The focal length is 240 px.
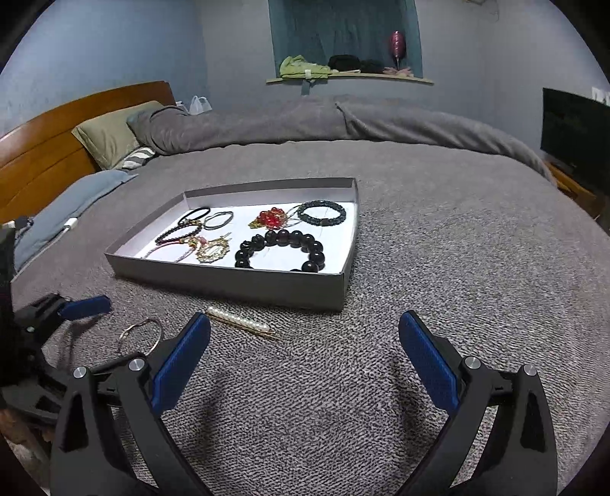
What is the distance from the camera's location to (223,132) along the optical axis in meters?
0.81

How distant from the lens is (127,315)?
177 mm

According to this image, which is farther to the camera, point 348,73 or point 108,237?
point 348,73

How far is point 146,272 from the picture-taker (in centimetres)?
20.3

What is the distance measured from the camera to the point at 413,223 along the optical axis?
252 mm

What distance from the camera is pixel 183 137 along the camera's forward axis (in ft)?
2.88

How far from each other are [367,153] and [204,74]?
2338mm

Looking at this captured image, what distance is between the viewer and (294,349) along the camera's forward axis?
142 millimetres

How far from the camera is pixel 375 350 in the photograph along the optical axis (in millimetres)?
133

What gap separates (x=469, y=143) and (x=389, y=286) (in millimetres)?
704

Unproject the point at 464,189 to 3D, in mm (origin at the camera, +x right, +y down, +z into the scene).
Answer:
(279, -105, 324)

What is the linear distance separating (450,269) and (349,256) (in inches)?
4.03

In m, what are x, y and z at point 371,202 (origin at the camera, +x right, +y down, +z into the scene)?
(0.094, -0.067, 0.309)

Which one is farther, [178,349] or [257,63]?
[257,63]

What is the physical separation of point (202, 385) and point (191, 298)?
8.9 centimetres

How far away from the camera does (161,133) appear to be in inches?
35.56

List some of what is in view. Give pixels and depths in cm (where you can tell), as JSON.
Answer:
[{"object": "tray", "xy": [229, 281], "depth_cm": 17.2}, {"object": "wall niche", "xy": [343, 50], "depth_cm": 194.2}, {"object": "black bead bracelet", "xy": [282, 250]}, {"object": "grey blanket", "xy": [458, 267], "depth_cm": 18.1}, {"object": "wooden headboard", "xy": [46, 153]}]

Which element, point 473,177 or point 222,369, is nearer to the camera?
point 222,369
